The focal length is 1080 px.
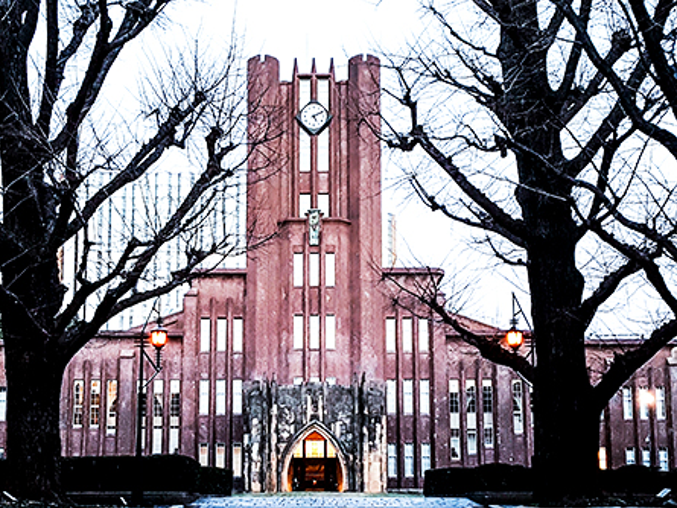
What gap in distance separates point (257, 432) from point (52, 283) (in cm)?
3470

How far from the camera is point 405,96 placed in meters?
16.7

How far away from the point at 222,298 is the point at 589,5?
39.4 m

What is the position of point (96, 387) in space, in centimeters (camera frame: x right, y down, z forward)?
(-1208, 665, 5365)

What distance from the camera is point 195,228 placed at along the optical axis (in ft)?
54.1

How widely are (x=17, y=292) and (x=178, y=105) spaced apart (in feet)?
12.2

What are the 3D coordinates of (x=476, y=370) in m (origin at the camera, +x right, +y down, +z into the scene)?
(6.81, 5.73, 53.38)

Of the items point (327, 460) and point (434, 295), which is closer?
point (434, 295)

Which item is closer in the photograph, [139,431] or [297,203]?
[139,431]

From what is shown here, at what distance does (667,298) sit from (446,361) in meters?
40.3

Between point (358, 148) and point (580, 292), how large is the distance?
120 feet

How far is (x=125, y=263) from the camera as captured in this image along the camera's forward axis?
1551cm

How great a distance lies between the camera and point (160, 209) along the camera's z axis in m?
16.9

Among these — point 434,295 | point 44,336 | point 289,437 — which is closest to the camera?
point 44,336

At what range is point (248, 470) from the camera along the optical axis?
162ft

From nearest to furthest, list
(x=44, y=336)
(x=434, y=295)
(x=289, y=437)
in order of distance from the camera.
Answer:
(x=44, y=336) < (x=434, y=295) < (x=289, y=437)

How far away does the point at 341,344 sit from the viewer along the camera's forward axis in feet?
170

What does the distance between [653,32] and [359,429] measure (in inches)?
1511

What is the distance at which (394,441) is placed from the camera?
52.3 metres

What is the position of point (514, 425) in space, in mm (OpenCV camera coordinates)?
(8555, 8301, 52670)

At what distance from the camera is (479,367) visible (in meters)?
53.2

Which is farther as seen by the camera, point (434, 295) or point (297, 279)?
point (297, 279)

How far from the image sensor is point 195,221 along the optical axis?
17.0 metres
